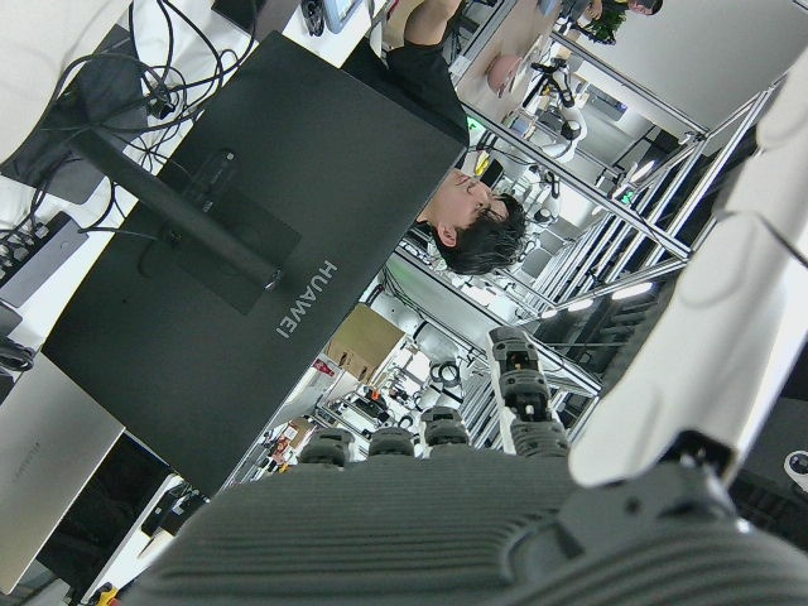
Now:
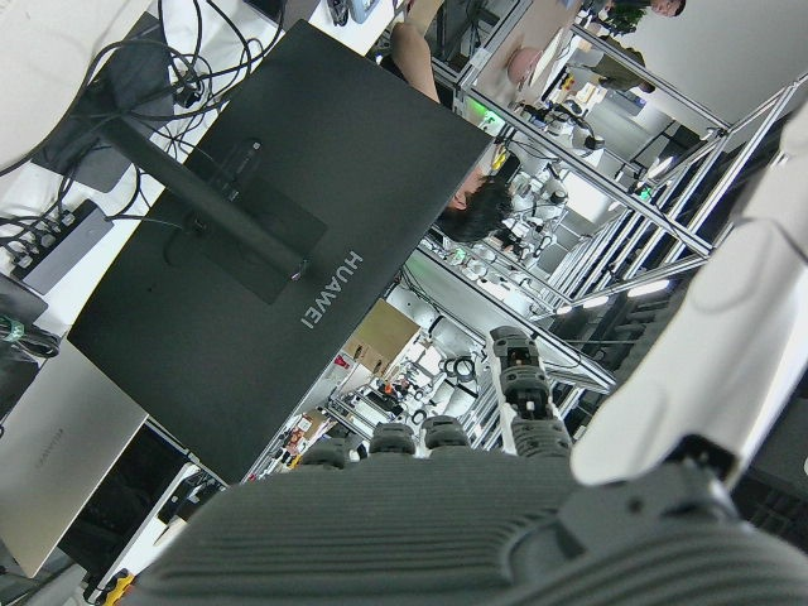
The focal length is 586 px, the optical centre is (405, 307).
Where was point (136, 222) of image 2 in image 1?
[111, 234]
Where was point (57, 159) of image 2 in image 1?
[29, 172]
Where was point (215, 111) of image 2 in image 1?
[190, 121]
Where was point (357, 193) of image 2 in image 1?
[331, 202]
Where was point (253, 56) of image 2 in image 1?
[226, 67]
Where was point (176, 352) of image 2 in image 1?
[152, 363]
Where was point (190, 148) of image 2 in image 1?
[164, 159]
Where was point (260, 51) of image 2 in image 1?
[235, 61]
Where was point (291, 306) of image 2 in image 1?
[266, 315]
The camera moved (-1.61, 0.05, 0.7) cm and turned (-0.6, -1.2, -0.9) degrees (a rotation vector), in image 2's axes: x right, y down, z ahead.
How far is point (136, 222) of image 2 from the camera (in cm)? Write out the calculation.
Match in image 1: (111, 234)
Lens distortion: small
Corrected for the turn = (111, 234) rotated by (0.6, 1.2, 0.9) degrees = (127, 224)
Parallax in x = 127 - 136 = -9 px, too small to triangulate
Estimated depth ≈ 76.7 cm
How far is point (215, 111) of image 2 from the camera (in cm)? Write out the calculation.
Match in image 1: (190, 121)
Lens distortion: small
Corrected for the turn = (190, 121) rotated by (0.6, 1.2, 0.9) degrees = (206, 112)
Parallax in x = 206 - 215 = -9 px, too small to triangulate
Estimated depth ≈ 78.5 cm
